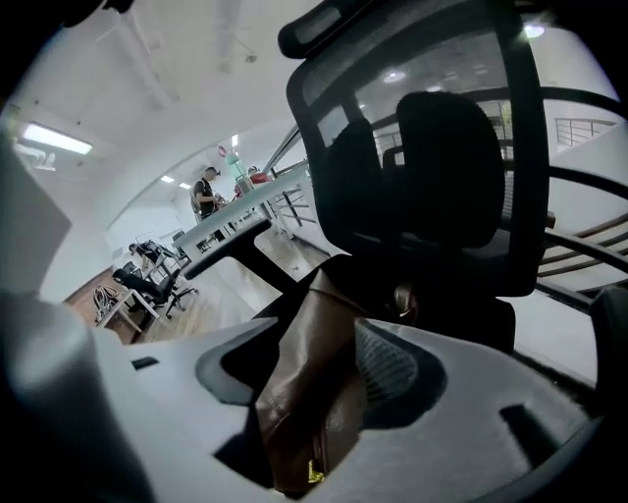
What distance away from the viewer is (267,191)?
0.67 metres

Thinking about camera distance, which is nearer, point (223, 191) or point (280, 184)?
point (280, 184)

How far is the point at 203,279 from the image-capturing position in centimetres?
221.5

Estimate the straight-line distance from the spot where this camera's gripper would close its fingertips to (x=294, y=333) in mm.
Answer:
87

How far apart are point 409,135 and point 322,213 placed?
0.25 m

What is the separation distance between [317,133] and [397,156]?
0.646 feet

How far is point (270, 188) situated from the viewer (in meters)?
0.68

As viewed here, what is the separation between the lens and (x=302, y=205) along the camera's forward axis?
58.06 inches

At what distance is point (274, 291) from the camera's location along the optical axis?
118.5cm

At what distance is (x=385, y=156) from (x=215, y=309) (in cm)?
178.6

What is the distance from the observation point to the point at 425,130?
137 millimetres

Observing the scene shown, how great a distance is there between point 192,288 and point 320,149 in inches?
107.38

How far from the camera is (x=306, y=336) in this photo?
6.24 inches

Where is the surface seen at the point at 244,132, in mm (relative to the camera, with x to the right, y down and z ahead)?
(-1611, -2626, 2672)

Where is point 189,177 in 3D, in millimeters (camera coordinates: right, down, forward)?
(-3868, -2146, 3470)

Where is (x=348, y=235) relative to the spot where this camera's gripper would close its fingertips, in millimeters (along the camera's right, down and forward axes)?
(87, -81, 239)

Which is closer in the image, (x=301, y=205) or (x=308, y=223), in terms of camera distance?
(x=301, y=205)

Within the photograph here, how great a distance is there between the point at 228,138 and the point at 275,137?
5.282 feet

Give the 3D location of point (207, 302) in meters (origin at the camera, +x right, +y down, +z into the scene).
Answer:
(-1.320, 0.678, 1.505)

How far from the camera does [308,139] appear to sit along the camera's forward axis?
31.1 centimetres

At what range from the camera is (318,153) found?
307 millimetres

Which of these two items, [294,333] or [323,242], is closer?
[294,333]

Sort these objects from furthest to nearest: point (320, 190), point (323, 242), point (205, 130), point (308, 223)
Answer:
point (205, 130) > point (308, 223) > point (323, 242) > point (320, 190)

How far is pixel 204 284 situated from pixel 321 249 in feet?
6.74

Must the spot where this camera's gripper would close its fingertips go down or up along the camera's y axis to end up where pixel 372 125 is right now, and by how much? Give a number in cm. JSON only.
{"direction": "up", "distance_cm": 25.2}

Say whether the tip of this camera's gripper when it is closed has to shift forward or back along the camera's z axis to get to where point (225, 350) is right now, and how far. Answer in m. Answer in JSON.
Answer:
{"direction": "back", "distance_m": 0.051}

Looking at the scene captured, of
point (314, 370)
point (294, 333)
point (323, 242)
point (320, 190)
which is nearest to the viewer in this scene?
point (314, 370)
